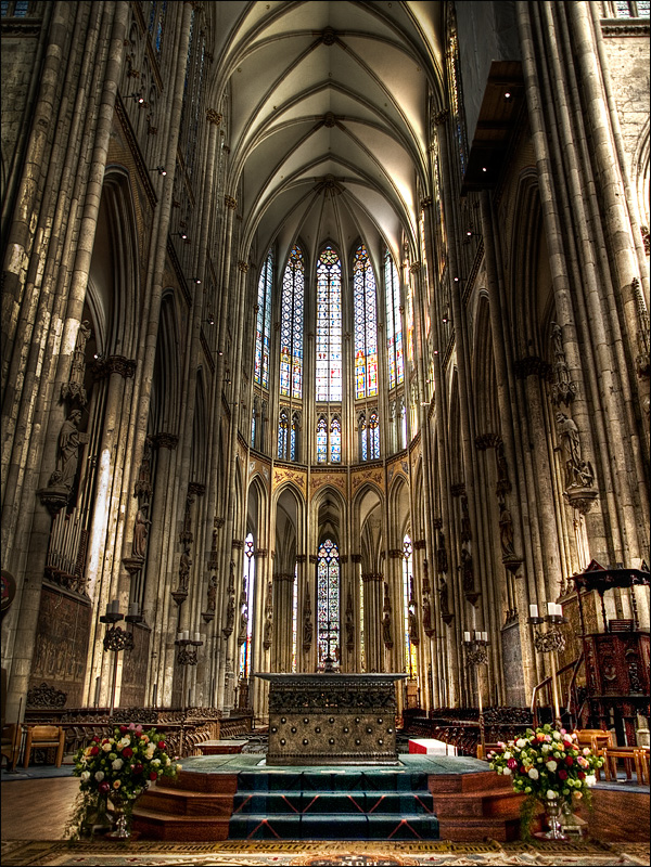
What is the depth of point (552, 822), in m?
6.16
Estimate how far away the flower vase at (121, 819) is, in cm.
629.7
